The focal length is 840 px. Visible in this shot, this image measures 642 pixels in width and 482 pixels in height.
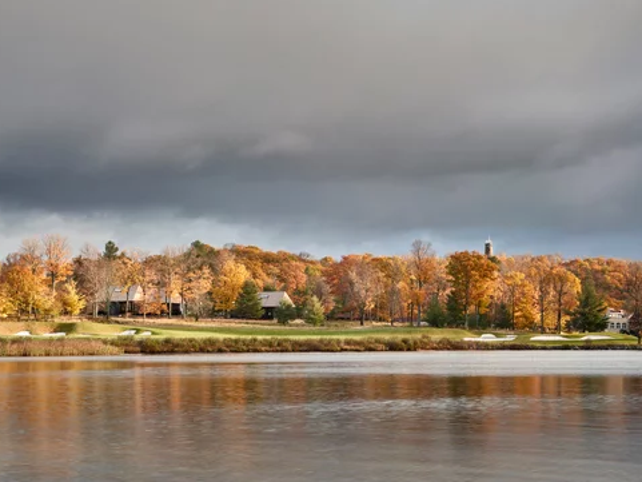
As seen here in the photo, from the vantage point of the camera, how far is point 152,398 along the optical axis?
28.7 metres

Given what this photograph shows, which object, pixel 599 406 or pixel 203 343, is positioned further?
pixel 203 343

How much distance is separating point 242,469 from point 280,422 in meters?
7.03

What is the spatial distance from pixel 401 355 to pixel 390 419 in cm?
4890

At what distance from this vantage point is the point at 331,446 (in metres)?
17.5

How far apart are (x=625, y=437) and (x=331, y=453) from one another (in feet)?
22.4

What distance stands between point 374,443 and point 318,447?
50.8 inches

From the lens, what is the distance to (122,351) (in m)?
70.6

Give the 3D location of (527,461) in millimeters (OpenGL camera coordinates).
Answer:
(3794, -4041, -15532)

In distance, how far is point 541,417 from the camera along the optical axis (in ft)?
74.5

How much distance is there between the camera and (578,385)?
35362mm

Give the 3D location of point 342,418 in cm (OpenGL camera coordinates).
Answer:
(57, -475, -2262)

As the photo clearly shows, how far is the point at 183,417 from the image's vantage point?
2310cm

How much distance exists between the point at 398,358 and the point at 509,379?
1010 inches

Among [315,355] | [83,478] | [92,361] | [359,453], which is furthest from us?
[315,355]

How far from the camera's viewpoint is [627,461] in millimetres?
15496

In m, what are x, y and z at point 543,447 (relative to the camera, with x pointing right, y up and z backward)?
(4.51, -4.19, -17.14)

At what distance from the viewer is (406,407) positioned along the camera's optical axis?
83.2ft

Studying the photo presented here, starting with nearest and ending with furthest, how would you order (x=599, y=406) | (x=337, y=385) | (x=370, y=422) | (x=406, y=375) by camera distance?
(x=370, y=422)
(x=599, y=406)
(x=337, y=385)
(x=406, y=375)

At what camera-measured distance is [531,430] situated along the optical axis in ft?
65.2

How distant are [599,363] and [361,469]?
48189mm

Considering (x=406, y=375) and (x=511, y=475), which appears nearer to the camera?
(x=511, y=475)

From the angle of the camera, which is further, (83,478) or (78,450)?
(78,450)
